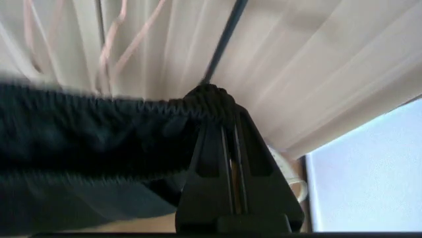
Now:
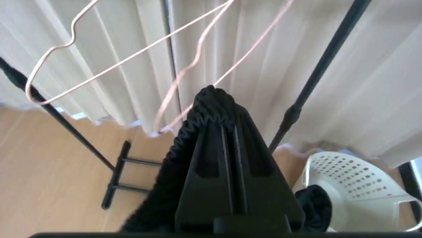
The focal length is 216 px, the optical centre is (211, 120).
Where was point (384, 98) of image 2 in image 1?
[290, 96]
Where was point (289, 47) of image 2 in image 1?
[216, 34]
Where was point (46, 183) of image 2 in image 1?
out of view
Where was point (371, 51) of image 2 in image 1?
[280, 51]
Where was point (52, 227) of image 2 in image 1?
out of view
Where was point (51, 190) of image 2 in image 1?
out of view
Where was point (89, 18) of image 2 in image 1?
out of view
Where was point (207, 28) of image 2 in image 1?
out of view
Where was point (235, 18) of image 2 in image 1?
out of view
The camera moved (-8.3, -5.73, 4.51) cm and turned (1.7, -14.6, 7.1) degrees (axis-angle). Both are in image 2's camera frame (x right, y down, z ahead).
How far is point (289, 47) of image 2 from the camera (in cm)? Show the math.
In image 1: (216, 34)
Lens distortion: small
Corrected for the turn = (216, 34) rotated by (-1.7, 14.6, -7.1) degrees = (261, 35)
Parallax in x = 261 - 289 = -28 px
Pixels from centre = 261 - 211 = 50 px
Depth = (focal length × move right - pixels from centre × move ahead) / parallax = (216 × (-8.3) - 50 × 4.51) / (-28) = (-1792.8 - 225.5) / (-28) = -2018.3 / (-28) = 72.1 cm
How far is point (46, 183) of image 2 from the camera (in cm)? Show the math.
In image 1: out of view, so can't triangulate
Depth ≈ 122.2 cm
